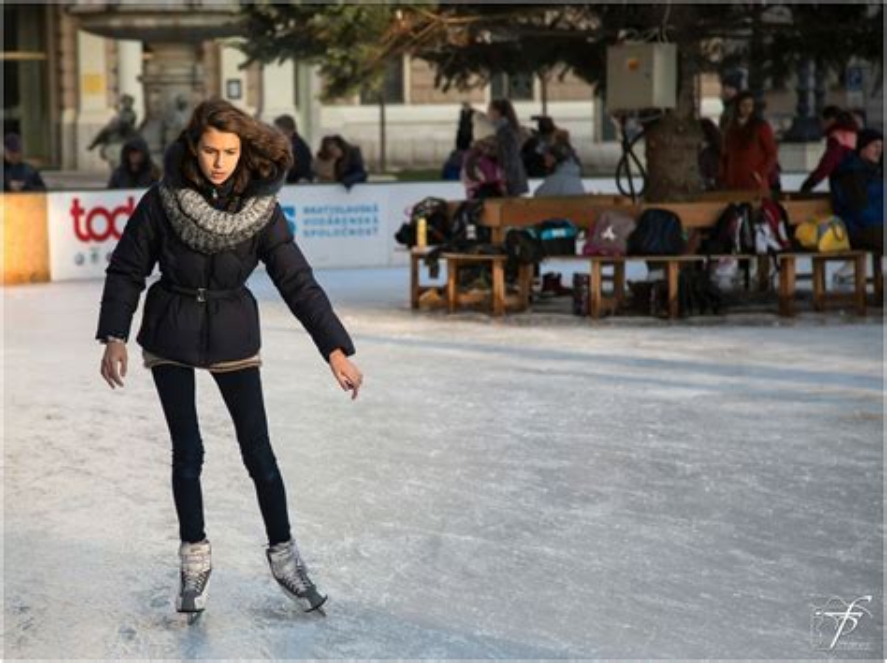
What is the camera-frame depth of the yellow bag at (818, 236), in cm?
1714.1
